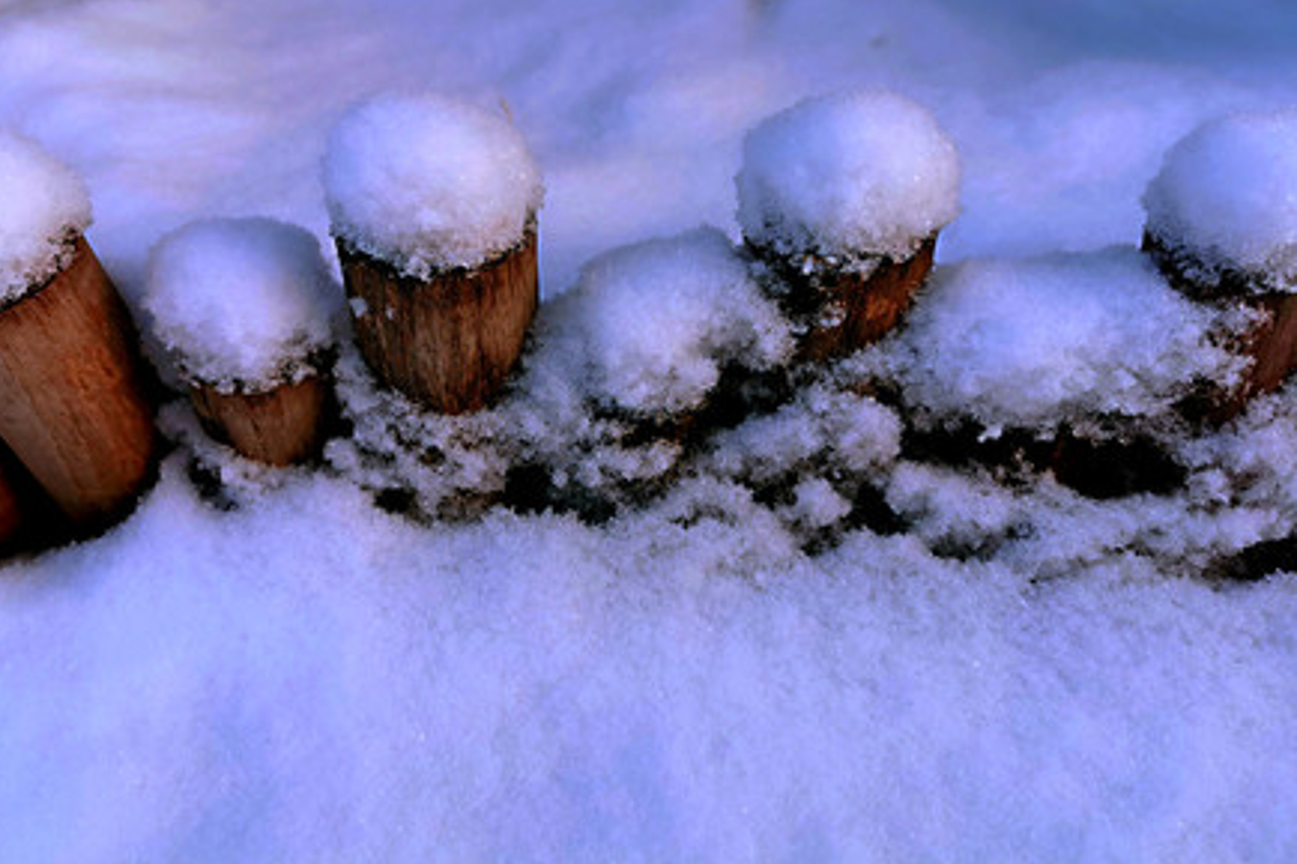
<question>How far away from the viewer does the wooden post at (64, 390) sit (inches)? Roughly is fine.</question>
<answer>The z-distance from the camera to the wooden post at (64, 390) is 23 in.</answer>
